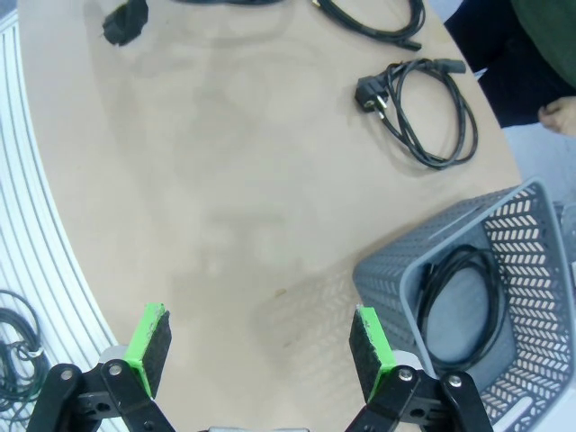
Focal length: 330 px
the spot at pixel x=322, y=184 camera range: 0.360 metres
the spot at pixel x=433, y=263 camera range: 0.376 metres
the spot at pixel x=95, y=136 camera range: 0.317 metres
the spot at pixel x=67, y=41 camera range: 0.311 metres
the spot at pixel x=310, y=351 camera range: 0.349 metres
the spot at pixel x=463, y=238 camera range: 0.387 metres
